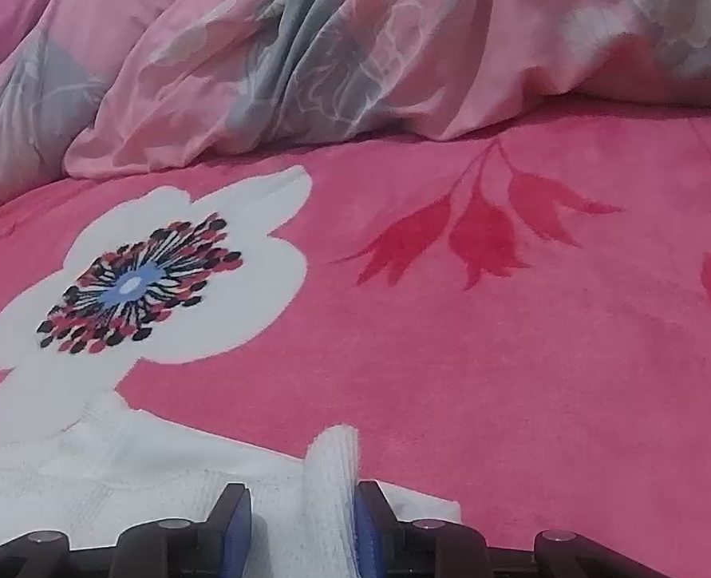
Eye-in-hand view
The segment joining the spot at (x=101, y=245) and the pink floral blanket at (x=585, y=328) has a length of 33.8 cm.
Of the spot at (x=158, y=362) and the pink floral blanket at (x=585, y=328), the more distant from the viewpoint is the spot at (x=158, y=362).
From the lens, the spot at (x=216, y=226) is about 37.7 cm away.
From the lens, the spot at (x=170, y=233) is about 39.3 cm away.
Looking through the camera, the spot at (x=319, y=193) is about 37.9 cm away.
